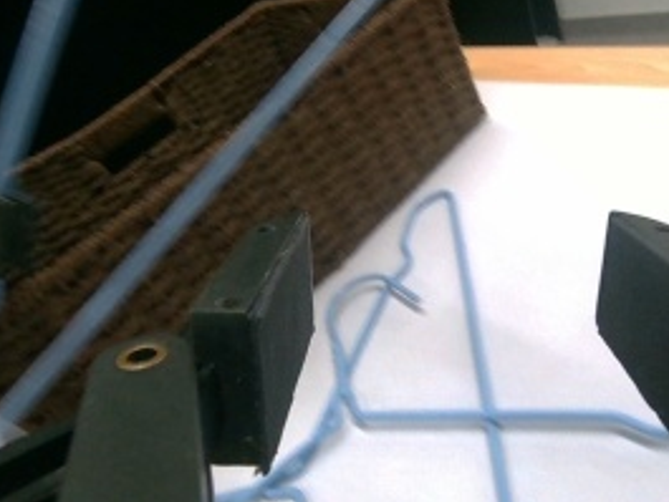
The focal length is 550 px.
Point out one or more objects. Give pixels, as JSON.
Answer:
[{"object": "flat hangers", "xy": [465, 344]}]

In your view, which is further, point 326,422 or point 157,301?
point 157,301

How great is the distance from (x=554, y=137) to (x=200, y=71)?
13.84 inches

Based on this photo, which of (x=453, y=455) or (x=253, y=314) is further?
(x=453, y=455)

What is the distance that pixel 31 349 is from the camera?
0.296 m

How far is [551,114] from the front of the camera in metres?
0.405

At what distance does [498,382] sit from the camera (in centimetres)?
26.5

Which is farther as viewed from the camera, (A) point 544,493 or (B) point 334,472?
(B) point 334,472

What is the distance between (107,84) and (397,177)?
542mm

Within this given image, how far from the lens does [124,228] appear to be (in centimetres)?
30.4

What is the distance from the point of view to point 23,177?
0.503 m

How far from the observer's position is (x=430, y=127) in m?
0.406

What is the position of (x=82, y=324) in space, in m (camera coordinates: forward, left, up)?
(0.305, 0.129, -0.038)

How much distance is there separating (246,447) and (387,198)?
0.330m

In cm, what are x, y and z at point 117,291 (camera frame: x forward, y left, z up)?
(31.1, 11.4, -2.1)

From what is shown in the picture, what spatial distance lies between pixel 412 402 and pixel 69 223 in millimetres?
386

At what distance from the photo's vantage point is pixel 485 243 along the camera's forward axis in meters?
0.338

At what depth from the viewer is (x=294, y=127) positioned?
34.3 cm
